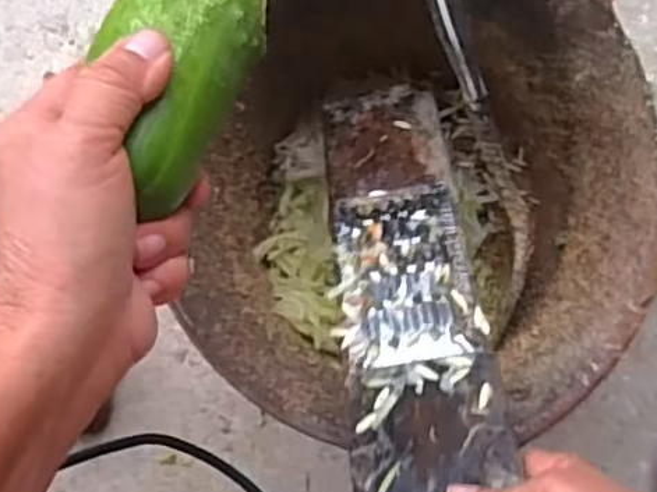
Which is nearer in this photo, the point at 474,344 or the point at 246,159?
the point at 474,344

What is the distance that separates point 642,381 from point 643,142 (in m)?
0.280

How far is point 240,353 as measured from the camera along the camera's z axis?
1.681ft

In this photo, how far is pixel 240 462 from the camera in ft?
2.316

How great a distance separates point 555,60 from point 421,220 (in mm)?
159

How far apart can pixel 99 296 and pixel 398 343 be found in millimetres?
230

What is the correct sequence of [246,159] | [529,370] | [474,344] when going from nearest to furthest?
[474,344] → [529,370] → [246,159]

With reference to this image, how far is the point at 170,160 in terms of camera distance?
29.1 centimetres

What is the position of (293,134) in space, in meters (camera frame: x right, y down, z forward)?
(-0.029, -0.094, 0.692)

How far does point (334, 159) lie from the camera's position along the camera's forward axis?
0.580 meters

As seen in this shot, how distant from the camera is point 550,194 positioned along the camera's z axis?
65.9 cm

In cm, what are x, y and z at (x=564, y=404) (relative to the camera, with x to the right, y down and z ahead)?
(13.5, 9.1, 47.0)

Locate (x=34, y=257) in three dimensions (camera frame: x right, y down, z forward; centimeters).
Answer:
(-9.0, 0.3, 25.6)

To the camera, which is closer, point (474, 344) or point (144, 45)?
point (144, 45)

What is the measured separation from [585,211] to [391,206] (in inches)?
5.84

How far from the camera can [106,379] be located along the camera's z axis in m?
0.277

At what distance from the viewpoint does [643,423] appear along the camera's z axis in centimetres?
68.6

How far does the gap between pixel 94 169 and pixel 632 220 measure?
1.154 feet

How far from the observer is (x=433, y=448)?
1.384 ft

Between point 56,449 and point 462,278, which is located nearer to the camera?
point 56,449

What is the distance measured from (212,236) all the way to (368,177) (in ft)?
0.380

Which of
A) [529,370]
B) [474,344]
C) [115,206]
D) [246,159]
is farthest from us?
[246,159]

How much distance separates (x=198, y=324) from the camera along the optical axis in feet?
1.597
